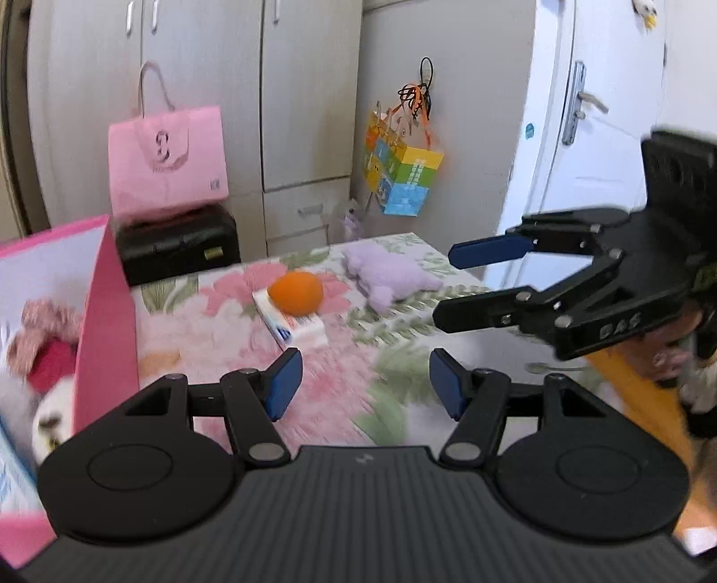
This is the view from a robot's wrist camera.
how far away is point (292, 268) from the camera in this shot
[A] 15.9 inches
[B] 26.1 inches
[A] 15.9 inches
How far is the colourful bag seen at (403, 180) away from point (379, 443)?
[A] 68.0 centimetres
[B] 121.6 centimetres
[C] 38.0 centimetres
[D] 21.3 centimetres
[A] 68.0 centimetres
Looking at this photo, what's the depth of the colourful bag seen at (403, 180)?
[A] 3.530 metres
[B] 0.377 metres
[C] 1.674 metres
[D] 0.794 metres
[D] 0.794 metres
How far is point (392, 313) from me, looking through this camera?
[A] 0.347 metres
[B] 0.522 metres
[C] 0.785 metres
[A] 0.347 metres
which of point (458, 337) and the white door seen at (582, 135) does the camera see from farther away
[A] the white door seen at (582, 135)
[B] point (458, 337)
[A] the white door seen at (582, 135)
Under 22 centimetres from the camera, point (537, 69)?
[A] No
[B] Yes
[A] No
